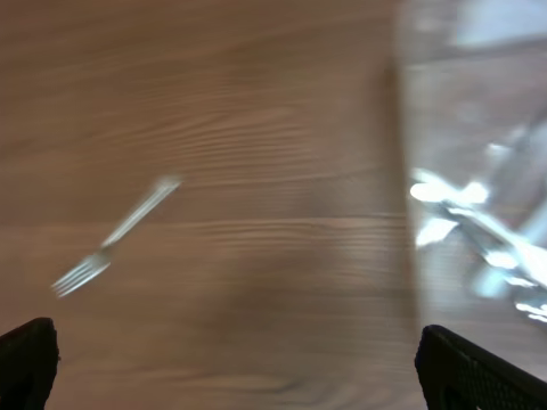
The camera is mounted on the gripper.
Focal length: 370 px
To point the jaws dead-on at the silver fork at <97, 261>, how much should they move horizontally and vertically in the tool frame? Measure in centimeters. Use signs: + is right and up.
-17.4, -18.8

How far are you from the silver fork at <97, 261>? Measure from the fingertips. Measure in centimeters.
39.9

